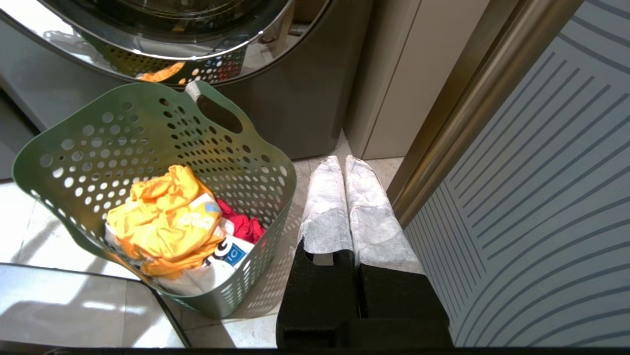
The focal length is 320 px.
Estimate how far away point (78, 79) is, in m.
0.56
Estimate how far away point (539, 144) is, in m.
0.24
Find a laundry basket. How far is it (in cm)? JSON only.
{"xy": [143, 131], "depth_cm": 64.5}
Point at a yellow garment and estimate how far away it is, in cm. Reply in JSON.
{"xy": [167, 235], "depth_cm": 62.0}
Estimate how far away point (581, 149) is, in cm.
21.4
